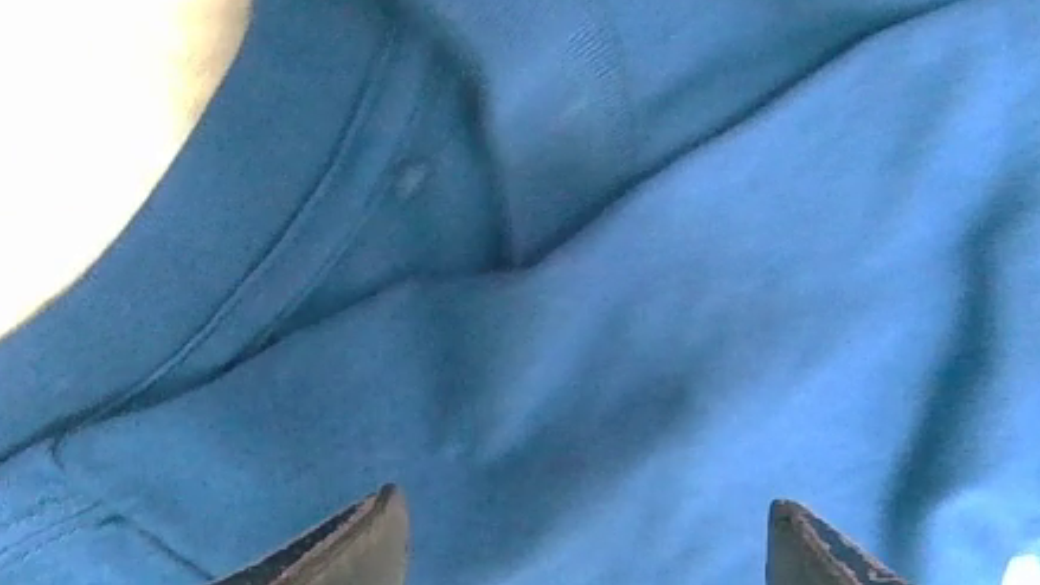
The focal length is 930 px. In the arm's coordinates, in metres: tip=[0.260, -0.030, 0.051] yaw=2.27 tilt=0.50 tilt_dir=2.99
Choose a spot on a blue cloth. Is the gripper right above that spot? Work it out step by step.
Blue cloth: at (640, 188)
Spot straight below the gripper: (515, 397)
Error right in the image ≈ 0.023 m
Error up in the image ≈ 0.040 m
Image right, in the arm's axes = (cos(yaw), sin(yaw)) = (cos(2.27), sin(2.27)) = (-0.644, 0.765)
Image up, in the arm's axes = (-sin(yaw), cos(yaw)) = (-0.765, -0.644)
Move = error right × image right + error up × image up = 0.023 × (-0.644, 0.765) + 0.040 × (-0.765, -0.644) = (-0.045, -0.008) m
Goal = tip + move = (0.260, -0.030) + (-0.045, -0.008) = (0.215, -0.038) m
Length of the move = √((-0.045)² + (-0.008)²) = 0.046 m
Lined up (within 0.02 m)? 0.046 ≥ 0.02, so no
